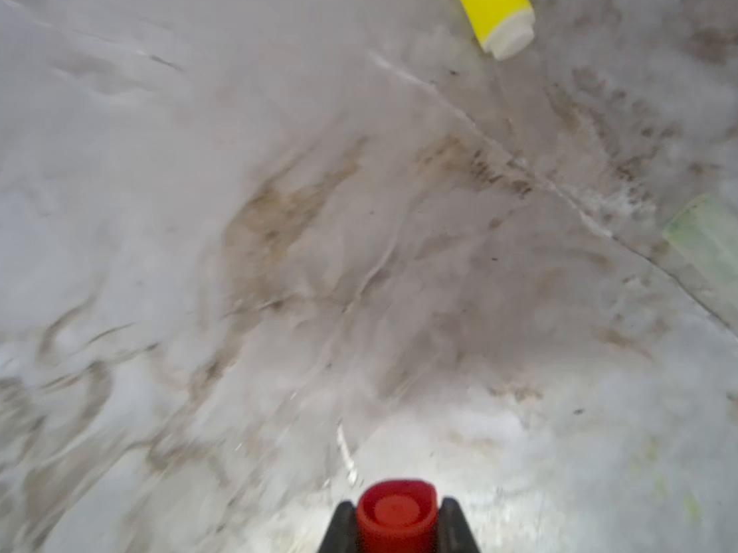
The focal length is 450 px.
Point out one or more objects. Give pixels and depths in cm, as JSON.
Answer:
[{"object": "pale caps", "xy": [729, 259], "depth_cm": 11.6}]

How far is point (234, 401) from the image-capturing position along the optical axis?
153 millimetres

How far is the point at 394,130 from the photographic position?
0.135 m

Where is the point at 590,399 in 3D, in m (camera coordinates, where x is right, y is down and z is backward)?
(0.067, 0.035, -0.130)

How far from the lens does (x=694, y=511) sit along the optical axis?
0.127m

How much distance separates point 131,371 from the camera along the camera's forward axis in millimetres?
160

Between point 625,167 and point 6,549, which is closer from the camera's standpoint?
point 625,167

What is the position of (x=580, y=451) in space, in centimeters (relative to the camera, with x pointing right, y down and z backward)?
(6.4, 5.0, -13.2)

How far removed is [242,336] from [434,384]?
64mm

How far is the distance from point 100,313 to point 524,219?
5.66 inches

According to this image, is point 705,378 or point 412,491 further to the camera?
point 705,378

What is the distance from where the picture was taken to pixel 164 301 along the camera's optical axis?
0.155 meters

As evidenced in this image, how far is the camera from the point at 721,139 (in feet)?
0.386

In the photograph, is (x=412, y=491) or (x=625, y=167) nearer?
(x=412, y=491)

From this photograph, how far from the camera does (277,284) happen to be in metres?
0.147

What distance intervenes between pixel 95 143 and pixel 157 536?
128 millimetres

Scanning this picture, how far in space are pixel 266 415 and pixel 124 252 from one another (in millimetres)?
70

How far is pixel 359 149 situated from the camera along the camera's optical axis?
13.8 centimetres
